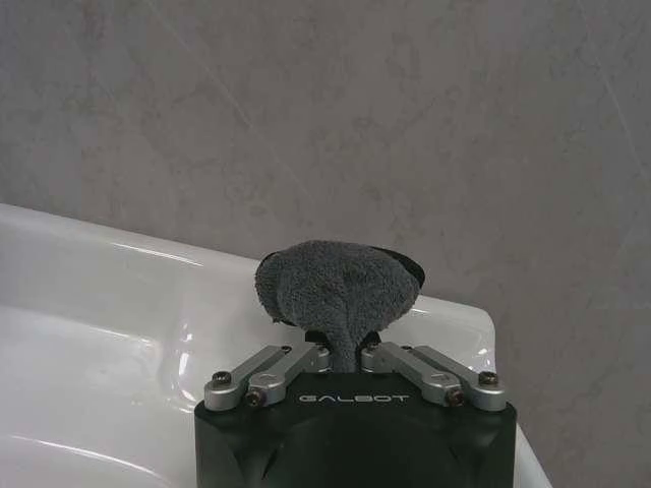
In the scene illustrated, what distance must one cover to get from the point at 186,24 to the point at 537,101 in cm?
22.5

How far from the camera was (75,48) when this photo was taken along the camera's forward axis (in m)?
0.243

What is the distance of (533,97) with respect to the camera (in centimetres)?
25.1

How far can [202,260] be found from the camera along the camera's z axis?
0.907 ft

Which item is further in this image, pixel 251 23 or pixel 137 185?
pixel 137 185

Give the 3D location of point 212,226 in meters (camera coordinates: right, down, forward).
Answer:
(-0.076, -0.014, 0.284)

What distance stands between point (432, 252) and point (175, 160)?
0.193 m

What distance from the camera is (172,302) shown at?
27.3 cm

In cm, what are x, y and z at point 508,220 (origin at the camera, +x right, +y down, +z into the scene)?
(13.5, -1.8, 28.1)

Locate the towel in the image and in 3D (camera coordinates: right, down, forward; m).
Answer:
(338,288), at (0.009, 0.019, 0.177)

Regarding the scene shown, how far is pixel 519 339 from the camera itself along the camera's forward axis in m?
0.316

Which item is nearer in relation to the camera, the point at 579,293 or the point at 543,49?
the point at 543,49

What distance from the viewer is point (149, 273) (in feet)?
0.888

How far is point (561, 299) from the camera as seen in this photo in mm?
303

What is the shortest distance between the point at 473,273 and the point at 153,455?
241 mm

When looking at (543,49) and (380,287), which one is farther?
(543,49)

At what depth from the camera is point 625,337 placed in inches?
12.36

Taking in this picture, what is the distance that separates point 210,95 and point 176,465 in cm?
21.8
